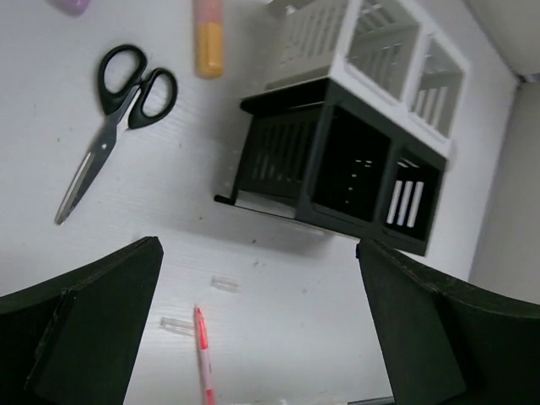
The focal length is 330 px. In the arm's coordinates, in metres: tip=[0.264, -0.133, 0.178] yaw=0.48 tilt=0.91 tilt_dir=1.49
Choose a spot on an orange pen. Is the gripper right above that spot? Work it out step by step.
Orange pen: at (214, 50)
Spot straight below the gripper: (152, 200)
Gap right in the picture ≈ 0.061 m
Gap up in the picture ≈ 0.136 m
Picture right, in the arm's axes = (cos(yaw), sin(yaw)) = (cos(0.48), sin(0.48)) = (0.887, 0.462)
Picture up, in the arm's axes = (-sin(yaw), cos(yaw)) = (-0.462, 0.887)
Move = gap right × picture right + gap up × picture up = 0.061 × (0.887, 0.462) + 0.136 × (-0.462, 0.887) = (-0.009, 0.149) m
Goal = tip + move = (0.264, -0.133) + (-0.009, 0.149) = (0.255, 0.016) m
Distance to move = √((-0.009)² + 0.149²) = 0.149 m
Lined up (within 0.02 m)? 0.149 ≥ 0.02, so no
